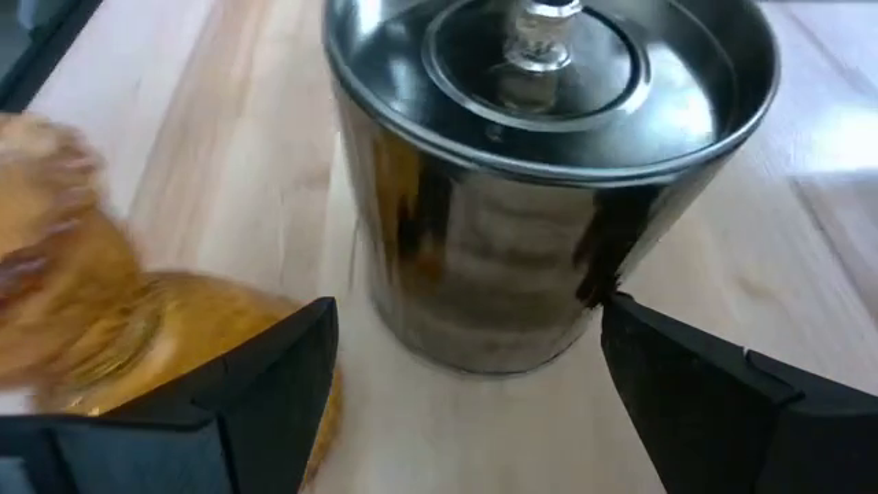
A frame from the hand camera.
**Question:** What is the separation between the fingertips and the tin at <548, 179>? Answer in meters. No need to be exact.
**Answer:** 0.06

